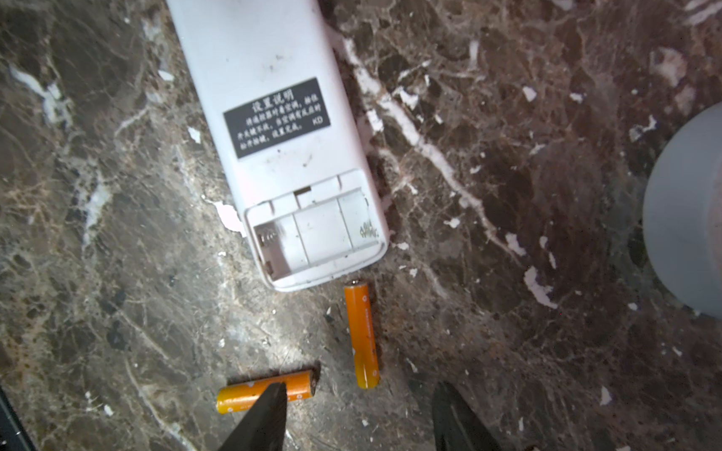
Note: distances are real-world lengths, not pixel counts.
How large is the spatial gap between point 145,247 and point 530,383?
0.611 feet

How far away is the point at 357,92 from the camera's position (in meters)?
0.124

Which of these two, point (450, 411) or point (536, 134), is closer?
point (450, 411)

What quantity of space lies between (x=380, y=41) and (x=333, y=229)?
7.8 cm

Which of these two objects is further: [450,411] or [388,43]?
[388,43]

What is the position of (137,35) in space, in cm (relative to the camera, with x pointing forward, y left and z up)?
(12.3, 9.6, 7.6)

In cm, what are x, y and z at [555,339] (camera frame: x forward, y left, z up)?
(12.8, -8.9, -4.9)

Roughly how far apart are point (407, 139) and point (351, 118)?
2.9 centimetres

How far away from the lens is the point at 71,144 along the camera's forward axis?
12.5cm

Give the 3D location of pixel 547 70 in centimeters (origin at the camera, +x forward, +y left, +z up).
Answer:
(12.3, -7.9, 6.1)

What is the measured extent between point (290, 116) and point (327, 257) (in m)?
0.054

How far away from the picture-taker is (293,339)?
0.421ft

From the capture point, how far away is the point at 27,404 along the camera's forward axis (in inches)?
5.10

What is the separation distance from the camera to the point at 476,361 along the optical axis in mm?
129

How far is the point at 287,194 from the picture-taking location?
10.8 centimetres

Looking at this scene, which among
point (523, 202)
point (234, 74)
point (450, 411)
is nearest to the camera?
point (450, 411)

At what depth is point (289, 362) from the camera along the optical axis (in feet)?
0.423

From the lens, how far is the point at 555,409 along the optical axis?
0.426 feet

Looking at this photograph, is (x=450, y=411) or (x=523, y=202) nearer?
(x=450, y=411)

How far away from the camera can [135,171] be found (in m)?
0.125

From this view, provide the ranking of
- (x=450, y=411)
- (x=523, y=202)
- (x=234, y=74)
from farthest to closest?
(x=523, y=202), (x=234, y=74), (x=450, y=411)

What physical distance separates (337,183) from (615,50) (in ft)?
0.423
